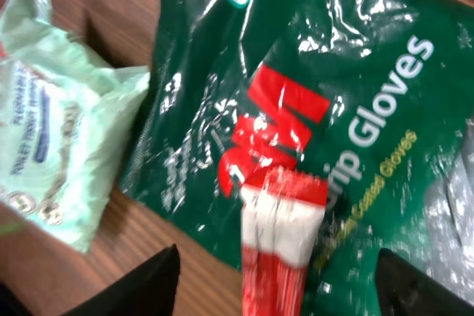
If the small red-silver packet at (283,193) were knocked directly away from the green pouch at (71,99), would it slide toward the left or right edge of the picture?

right

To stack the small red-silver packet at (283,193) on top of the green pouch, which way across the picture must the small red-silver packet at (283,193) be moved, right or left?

left

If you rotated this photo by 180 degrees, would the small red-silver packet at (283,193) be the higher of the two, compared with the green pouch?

yes

